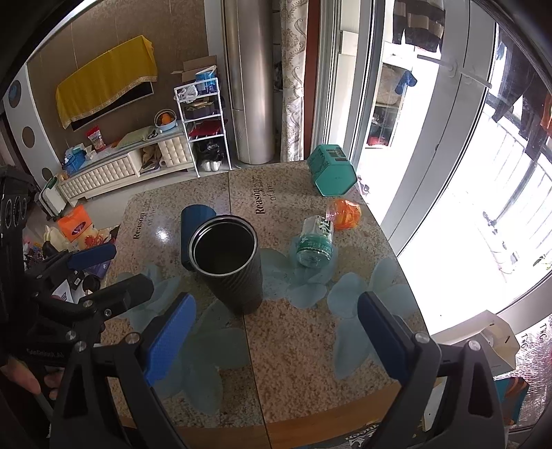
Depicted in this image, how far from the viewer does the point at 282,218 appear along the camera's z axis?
446 millimetres

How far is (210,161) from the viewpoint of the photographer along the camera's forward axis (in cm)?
164.6

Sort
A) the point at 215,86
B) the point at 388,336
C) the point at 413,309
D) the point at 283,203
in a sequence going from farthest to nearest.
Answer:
the point at 215,86, the point at 283,203, the point at 413,309, the point at 388,336

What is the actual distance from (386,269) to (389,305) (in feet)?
0.241

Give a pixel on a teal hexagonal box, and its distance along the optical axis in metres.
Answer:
(331,171), 0.429 metres

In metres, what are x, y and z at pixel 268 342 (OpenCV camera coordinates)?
(-0.015, 0.168, 0.301)

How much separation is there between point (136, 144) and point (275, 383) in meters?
1.939

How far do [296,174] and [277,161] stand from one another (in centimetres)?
130.6

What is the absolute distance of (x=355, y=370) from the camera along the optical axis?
0.265 meters

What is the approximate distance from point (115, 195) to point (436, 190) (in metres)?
2.344

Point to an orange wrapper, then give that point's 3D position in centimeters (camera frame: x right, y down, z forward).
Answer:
(345, 214), at (12.7, -3.7, 38.4)

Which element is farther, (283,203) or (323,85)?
(323,85)

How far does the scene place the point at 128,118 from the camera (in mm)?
1394

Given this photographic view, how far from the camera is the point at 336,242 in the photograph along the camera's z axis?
0.407m

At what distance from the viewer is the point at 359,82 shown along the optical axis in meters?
0.744

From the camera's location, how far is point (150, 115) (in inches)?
57.33

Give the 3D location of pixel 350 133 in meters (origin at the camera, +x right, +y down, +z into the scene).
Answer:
(0.388, -0.533, 0.993)

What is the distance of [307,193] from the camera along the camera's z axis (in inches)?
19.22

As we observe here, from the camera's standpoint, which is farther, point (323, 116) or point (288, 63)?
point (323, 116)

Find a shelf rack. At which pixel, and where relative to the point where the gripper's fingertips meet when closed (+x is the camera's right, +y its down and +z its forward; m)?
[204,124], offset (-0.613, -0.946, 1.395)

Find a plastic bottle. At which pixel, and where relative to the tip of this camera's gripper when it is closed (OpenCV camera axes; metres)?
(316, 240), offset (0.062, -0.026, 0.213)
